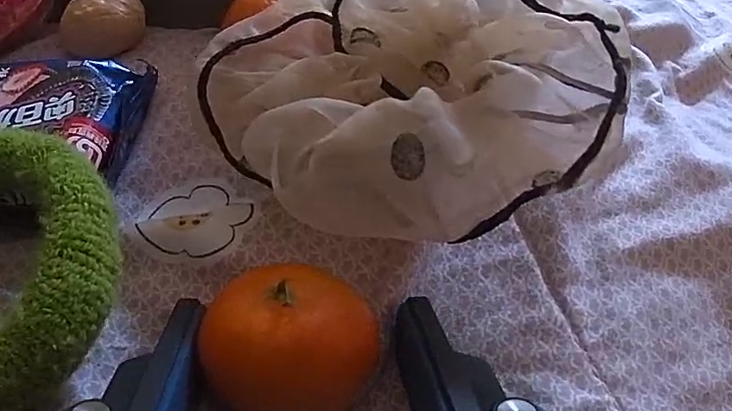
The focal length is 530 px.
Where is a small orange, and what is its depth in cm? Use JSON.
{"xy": [289, 342], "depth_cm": 9.6}
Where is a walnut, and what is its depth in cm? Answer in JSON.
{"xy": [103, 19], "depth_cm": 17.7}
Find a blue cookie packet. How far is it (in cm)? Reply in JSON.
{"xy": [60, 110], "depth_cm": 14.5}
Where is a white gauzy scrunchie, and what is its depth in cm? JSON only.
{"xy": [423, 108], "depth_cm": 10.5}
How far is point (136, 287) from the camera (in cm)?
12.7
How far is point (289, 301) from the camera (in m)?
0.101
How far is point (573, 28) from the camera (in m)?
0.105
